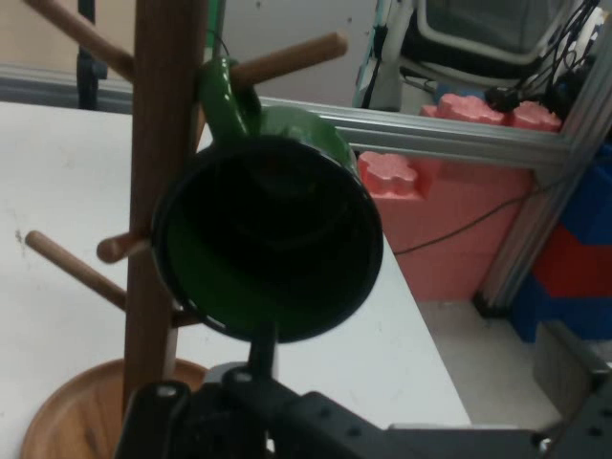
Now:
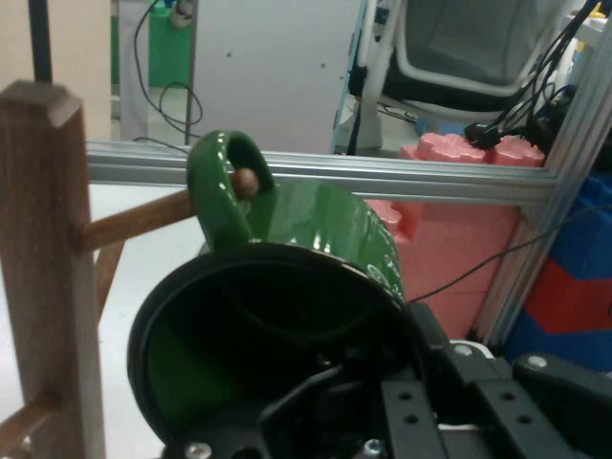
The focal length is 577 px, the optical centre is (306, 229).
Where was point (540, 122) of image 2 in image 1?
[559, 90]
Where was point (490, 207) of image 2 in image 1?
[504, 170]
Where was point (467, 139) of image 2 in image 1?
[486, 101]
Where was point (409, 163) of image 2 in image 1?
[427, 120]
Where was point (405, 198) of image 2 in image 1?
[420, 154]
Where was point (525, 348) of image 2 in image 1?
[529, 311]
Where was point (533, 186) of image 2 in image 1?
[548, 150]
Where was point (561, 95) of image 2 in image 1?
[583, 63]
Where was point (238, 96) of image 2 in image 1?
[265, 46]
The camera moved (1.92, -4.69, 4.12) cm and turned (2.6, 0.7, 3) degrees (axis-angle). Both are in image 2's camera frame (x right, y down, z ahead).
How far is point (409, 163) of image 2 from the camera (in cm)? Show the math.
Match in image 1: (427, 120)
Lens distortion: small
Without the rotation = (427, 120) rotated by (-2.6, -0.7, -3) degrees = (414, 141)
Disparity in y = 141 - 163 = -22 px
Pixels from centre = 141 - 229 = -88 px
Depth = (focal length * move down - pixels from centre * move ahead) / disparity = (577 * (-4.69) - (-88) * 4.12) / (-22) = (-2706.13 - (-362.56)) / (-22) = -2343.57 / (-22) = 106.5 cm
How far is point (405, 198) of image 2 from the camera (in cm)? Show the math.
Match in image 1: (420, 154)
Lens distortion: small
Without the rotation = (420, 154) rotated by (-2.6, -0.7, -3) degrees = (409, 175)
Disparity in y = 175 - 198 = -23 px
Pixels from centre = 175 - 229 = -54 px
Depth = (focal length * move down - pixels from centre * move ahead) / disparity = (577 * (-4.69) - (-54) * 4.12) / (-23) = (-2706.13 - (-222.48)) / (-23) = -2483.65 / (-23) = 108.0 cm
